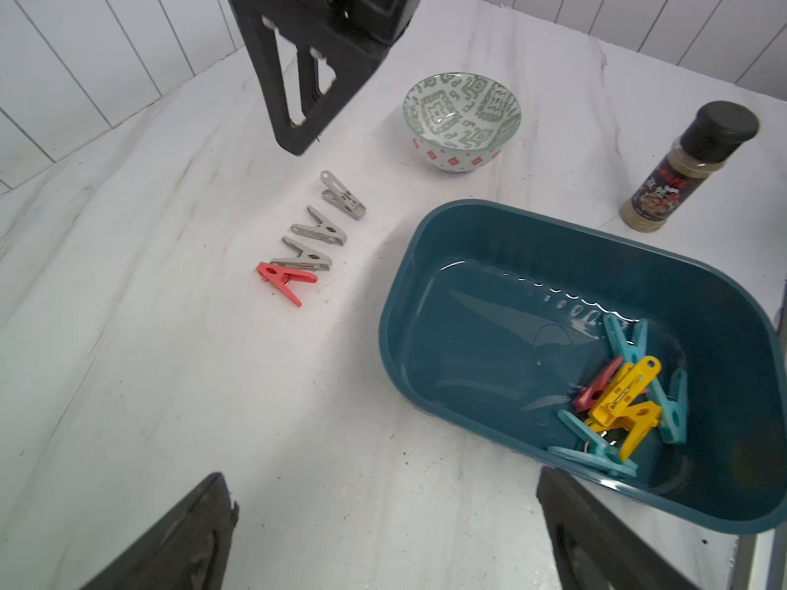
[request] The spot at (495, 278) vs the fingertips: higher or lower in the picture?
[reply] higher
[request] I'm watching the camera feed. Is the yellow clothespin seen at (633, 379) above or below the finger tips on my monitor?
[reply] above
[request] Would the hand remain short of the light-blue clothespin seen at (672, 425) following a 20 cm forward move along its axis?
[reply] no
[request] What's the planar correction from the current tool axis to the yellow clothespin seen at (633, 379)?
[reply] 18 cm to the right, then 7 cm down
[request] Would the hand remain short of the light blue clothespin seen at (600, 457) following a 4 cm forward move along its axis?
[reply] yes
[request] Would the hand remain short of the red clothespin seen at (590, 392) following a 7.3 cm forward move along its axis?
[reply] yes
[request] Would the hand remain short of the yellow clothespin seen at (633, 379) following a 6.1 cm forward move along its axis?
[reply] yes
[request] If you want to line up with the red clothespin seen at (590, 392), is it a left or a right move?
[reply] right
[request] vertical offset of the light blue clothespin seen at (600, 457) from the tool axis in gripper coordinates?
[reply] 11 cm down
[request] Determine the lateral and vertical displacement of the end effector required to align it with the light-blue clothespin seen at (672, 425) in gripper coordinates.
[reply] 21 cm to the right, then 9 cm down
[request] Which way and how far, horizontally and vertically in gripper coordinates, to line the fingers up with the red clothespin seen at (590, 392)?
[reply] 16 cm to the right, then 8 cm down
